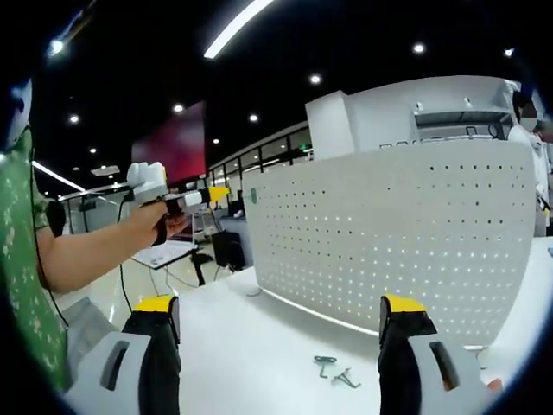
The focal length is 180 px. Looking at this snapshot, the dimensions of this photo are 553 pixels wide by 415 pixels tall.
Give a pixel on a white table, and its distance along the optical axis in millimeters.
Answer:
(251,346), 321 millimeters

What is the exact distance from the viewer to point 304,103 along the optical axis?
125.04 inches

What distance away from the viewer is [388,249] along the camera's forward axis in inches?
10.43

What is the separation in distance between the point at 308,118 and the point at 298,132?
112.9cm

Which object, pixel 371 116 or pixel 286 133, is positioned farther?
pixel 286 133

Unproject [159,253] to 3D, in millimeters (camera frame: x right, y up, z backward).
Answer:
(-595, -199, -745)

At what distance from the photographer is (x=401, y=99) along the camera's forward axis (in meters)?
1.83

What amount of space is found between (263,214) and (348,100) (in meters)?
2.87

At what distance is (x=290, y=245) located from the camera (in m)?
0.44

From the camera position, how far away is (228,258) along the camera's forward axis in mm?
2680

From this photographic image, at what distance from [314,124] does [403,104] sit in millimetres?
1525

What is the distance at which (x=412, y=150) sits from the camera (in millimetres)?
209

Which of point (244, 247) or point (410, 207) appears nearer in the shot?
point (410, 207)

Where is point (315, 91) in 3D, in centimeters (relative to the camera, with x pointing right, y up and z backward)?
(67.1, 228.0, -280.4)

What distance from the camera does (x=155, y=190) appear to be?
9.94 inches

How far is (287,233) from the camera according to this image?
44.3cm

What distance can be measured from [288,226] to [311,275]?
12.9 cm

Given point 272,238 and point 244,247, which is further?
point 244,247
